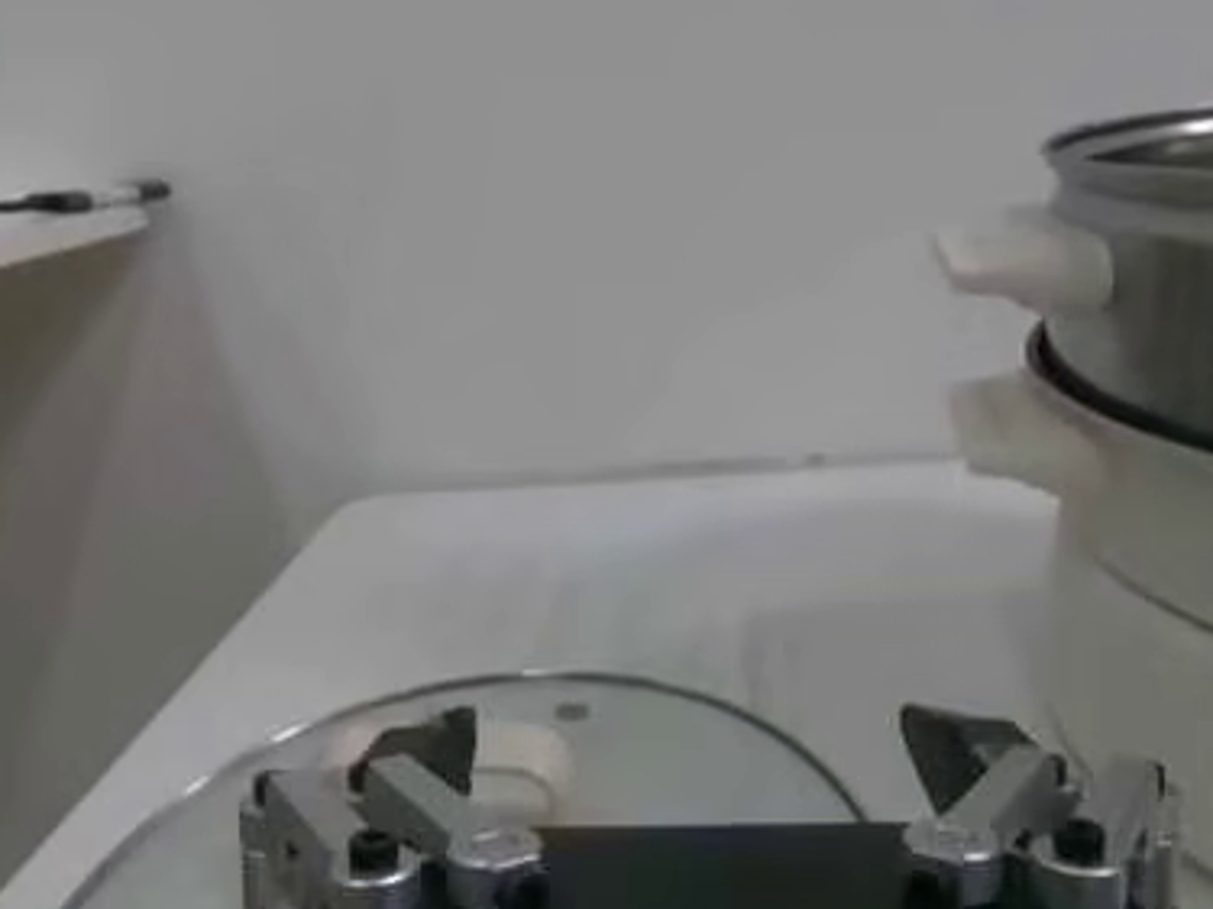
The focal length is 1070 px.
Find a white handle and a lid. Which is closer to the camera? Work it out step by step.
White handle: pixel (1033, 260), depth: about 31.9 cm
Lid: pixel (603, 748), depth: about 42.2 cm
Depths: 31.9 < 42.2
Answer: white handle
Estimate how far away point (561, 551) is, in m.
0.616
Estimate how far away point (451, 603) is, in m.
0.566
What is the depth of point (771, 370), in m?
0.681
